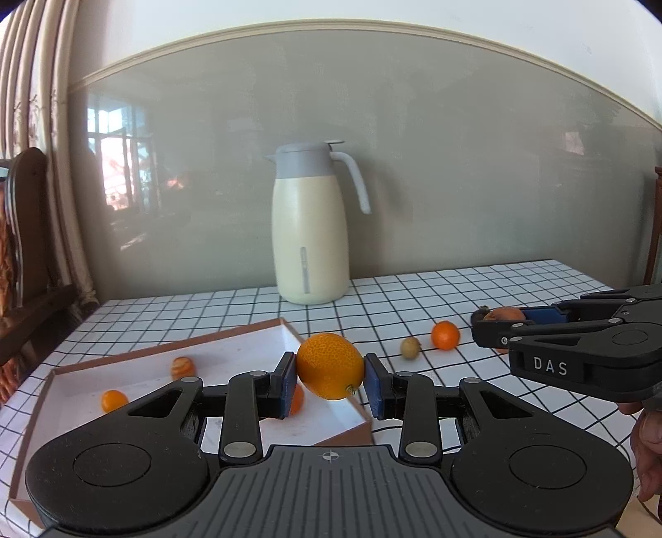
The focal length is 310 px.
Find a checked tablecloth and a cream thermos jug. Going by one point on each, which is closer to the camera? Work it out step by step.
Checked tablecloth: pixel (475, 285), depth ≈ 57.8 cm
Cream thermos jug: pixel (309, 231), depth ≈ 49.9 cm
Comparison: 49.9 < 57.8
Answer: cream thermos jug
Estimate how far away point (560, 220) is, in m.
0.695
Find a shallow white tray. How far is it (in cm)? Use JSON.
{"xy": [232, 352], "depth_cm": 38.2}
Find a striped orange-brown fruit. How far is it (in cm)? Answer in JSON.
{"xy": [183, 368], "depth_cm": 33.3}
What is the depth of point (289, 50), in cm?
50.6
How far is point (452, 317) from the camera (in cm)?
46.7
